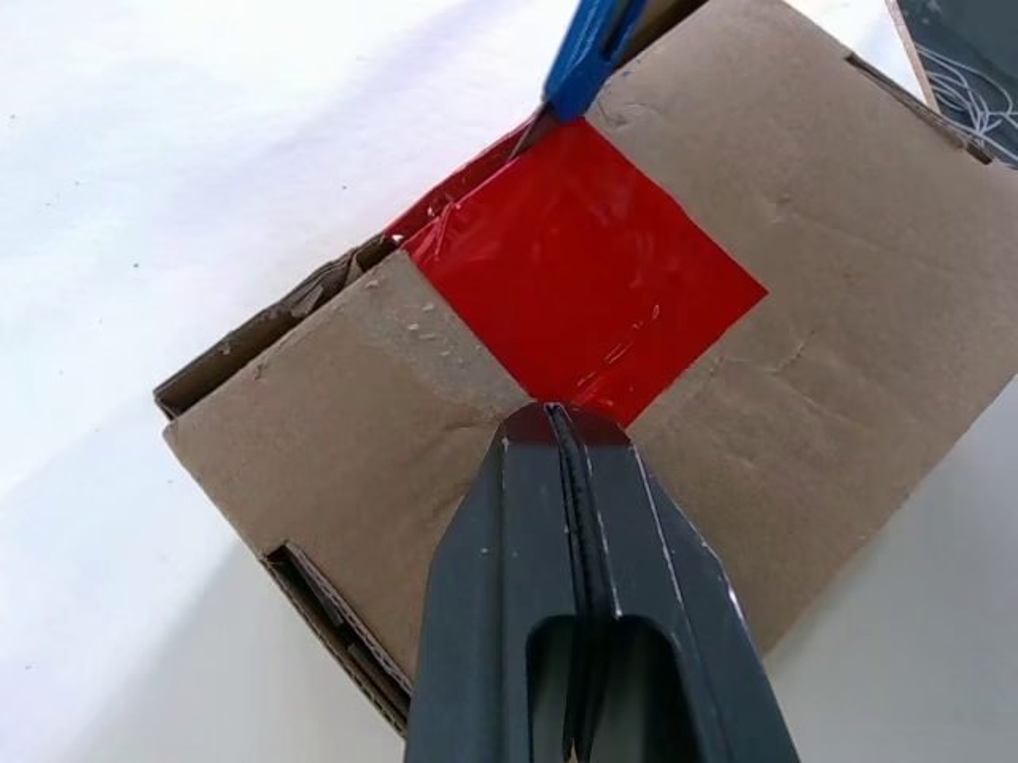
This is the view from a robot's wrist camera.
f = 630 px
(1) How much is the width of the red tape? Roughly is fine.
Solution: approximately 5 centimetres
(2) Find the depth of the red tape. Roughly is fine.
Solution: approximately 11 centimetres
